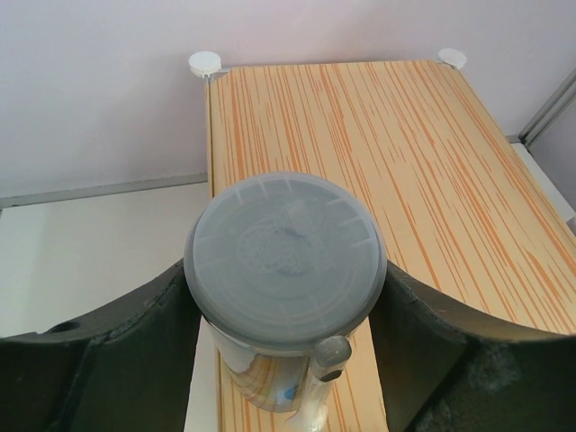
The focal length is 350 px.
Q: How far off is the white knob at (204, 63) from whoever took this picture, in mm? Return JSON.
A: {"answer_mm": 391}
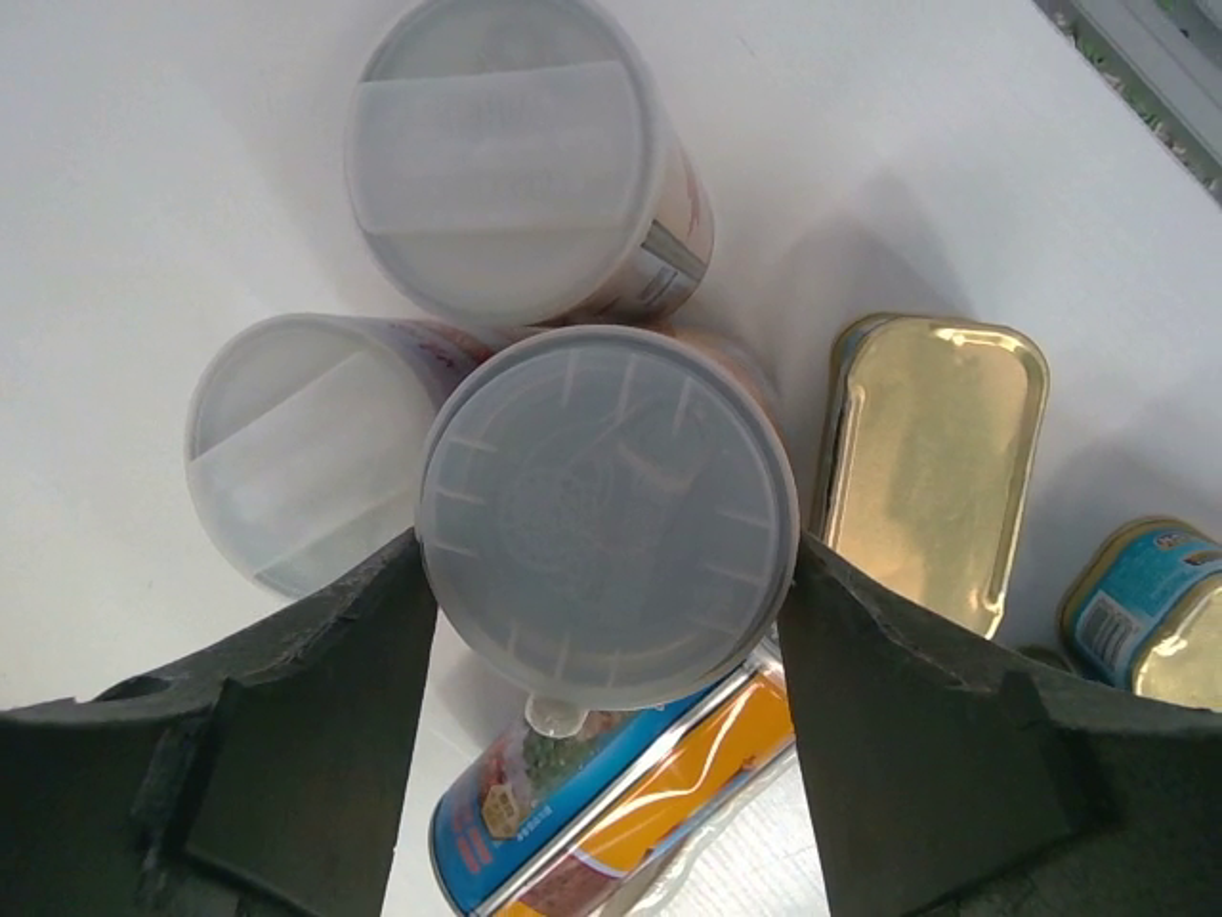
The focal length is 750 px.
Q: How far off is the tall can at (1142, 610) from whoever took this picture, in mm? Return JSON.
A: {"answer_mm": 207}
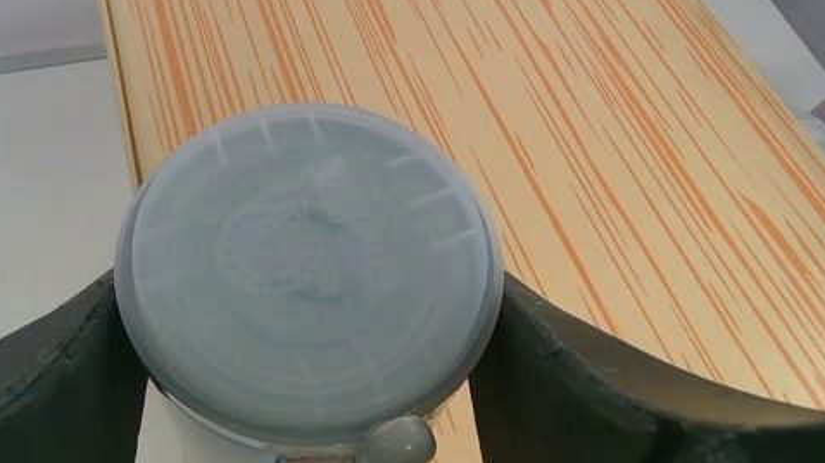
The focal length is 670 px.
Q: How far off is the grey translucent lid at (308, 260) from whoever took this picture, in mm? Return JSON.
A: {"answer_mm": 110}
